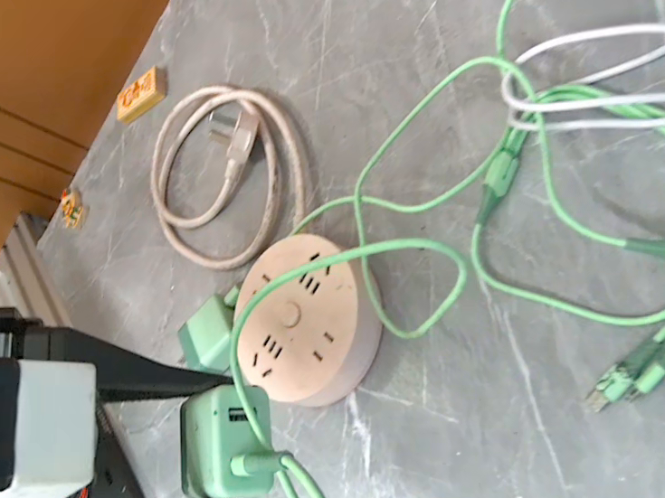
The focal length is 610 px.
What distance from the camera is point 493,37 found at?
385 mm

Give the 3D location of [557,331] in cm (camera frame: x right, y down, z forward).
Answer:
(11.1, 3.8, 32.1)

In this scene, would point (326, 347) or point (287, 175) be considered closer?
point (326, 347)

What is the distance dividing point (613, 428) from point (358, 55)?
0.279 m

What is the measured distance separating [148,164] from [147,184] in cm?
1.9

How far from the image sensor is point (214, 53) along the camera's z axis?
55.2 cm

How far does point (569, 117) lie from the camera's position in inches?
13.59

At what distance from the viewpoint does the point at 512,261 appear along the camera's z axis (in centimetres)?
34.3

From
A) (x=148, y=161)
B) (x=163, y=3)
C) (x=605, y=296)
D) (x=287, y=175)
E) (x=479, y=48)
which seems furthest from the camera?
(x=163, y=3)

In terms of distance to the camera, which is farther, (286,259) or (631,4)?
(286,259)

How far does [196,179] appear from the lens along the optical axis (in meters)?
0.523

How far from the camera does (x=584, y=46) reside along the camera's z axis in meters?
0.350

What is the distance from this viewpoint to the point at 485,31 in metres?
0.391

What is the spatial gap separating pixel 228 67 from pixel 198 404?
358 millimetres

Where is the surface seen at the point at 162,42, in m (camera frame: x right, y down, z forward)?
(-0.178, -0.198, 0.611)

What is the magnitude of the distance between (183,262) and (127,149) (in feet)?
0.542

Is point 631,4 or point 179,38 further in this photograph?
point 179,38

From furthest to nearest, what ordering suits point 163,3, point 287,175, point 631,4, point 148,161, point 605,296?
point 163,3, point 148,161, point 287,175, point 631,4, point 605,296

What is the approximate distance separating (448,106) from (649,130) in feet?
0.375

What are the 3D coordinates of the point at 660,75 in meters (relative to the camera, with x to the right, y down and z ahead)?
(0.162, -0.081, 0.325)

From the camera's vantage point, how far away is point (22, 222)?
2.290ft

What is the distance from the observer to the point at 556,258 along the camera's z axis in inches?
13.01

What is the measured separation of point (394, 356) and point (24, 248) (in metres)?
0.508
